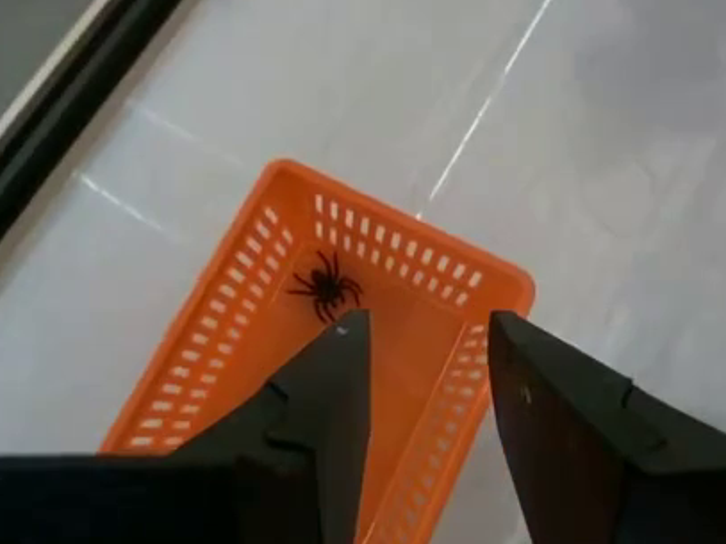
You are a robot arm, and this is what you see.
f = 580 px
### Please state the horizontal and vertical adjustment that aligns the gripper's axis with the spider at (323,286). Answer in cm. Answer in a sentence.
Move the gripper 4 centimeters to the left and 6 centimeters down.

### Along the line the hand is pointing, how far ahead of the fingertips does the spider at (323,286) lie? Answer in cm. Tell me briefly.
Roughly 14 centimeters.

